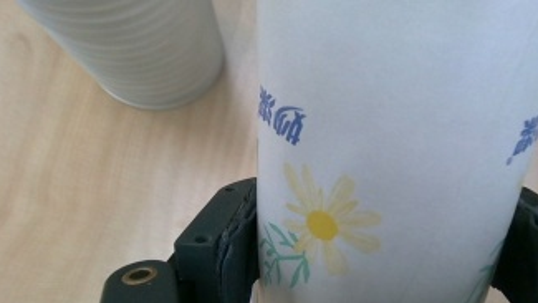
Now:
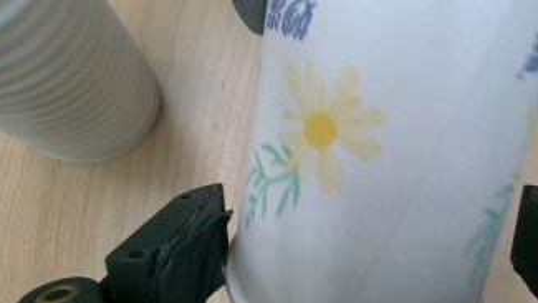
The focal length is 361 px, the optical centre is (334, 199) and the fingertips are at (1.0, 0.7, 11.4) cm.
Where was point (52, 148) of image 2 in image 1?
[119, 92]
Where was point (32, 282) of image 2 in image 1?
[93, 216]
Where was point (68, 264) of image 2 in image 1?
[127, 201]
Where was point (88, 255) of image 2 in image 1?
[145, 196]
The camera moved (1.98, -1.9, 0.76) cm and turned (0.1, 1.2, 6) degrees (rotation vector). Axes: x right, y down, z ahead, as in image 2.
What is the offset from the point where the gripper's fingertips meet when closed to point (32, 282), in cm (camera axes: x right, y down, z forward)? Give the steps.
In image 1: (93, 216)
Lens distortion: small
Corrected for the turn = (93, 216) rotated by (-0.1, -1.2, -6) degrees = (85, 243)
Shift in x = 85 - 32 = 53 px
Pixels from centre = 85 - 334 = -249 px
Depth = (focal length * move right - pixels from centre * move ahead) / shift = (361 * 1.98 - (-249) * 0.76) / 53 = (714.78 - (-189.24)) / 53 = 904.02 / 53 = 17.1 cm
Right of the camera ~ -14.5 cm
Down from the camera ~ 4.0 cm
From the fingertips = (right, down, depth) - fingertips = (-14.5, 4.0, 17.1) - (1.0, 0.7, 11.4) = (-15.5, 3.3, 5.7) cm
Would the fingertips close on that exact spot? no
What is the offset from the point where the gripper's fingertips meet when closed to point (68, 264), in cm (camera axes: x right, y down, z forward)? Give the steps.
In image 1: (127, 201)
Lens distortion: small
Corrected for the turn = (127, 201) rotated by (-0.1, -1.2, -6) degrees = (118, 224)
Shift in x = 118 - 68 = 50 px
Pixels from centre = 118 - 334 = -216 px
Depth = (focal length * move right - pixels from centre * move ahead) / shift = (361 * 1.98 - (-216) * 0.76) / 50 = (714.78 - (-164.16)) / 50 = 878.94 / 50 = 17.6 cm
Right of the camera = (x - centre x) * depth / focal length = (68 - 334) * 17.6 / 361 = -13.0 cm
Down from the camera = (y - centre y) * depth / focal length = (264 - 199) * 17.6 / 361 = 3.2 cm
From the fingertips = (right, down, depth) - fingertips = (-13.0, 3.2, 17.6) - (1.0, 0.7, 11.4) = (-14.0, 2.5, 6.2) cm
Would the fingertips close on that exact spot? no
